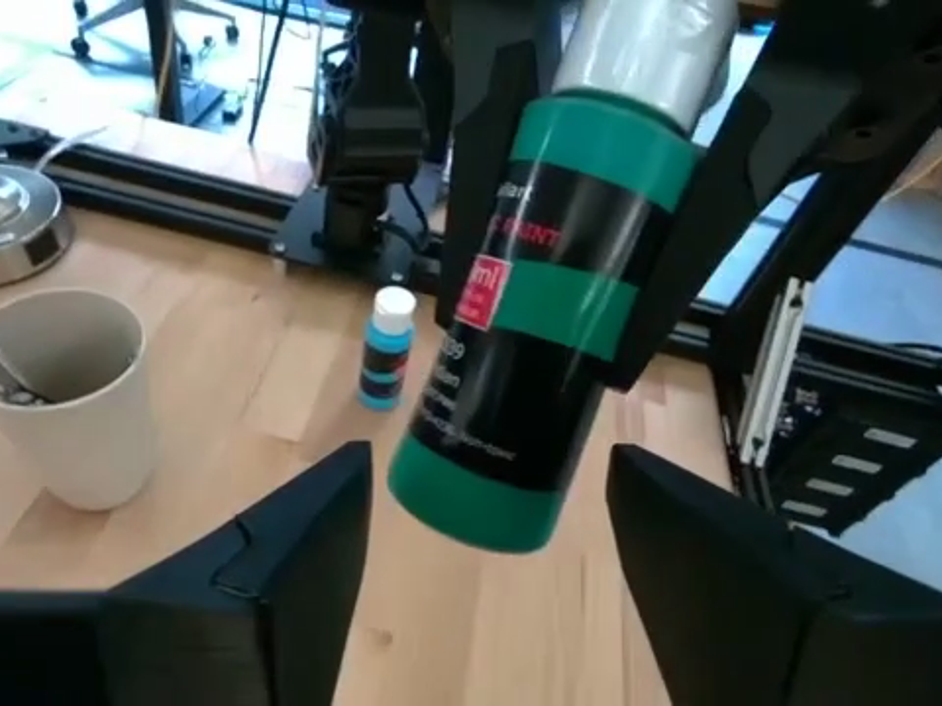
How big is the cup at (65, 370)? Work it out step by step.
True size: about 12.7 cm
Edge pixels: (10, 302), (149, 473)
Size in pixels = sqrt((149 - 10)^2 + (473 - 302)^2) = 220 px
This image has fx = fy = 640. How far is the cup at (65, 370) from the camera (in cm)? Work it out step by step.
Depth = focal length * true size / size in pixels = 640 * 12.7 / 220 = 36.9 cm
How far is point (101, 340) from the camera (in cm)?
35.8
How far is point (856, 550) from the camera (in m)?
1.499
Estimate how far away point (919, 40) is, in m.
0.102
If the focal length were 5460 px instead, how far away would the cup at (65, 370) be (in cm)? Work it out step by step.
Depth = focal length * true size / size in pixels = 5460 * 12.7 / 220 = 315.2 cm
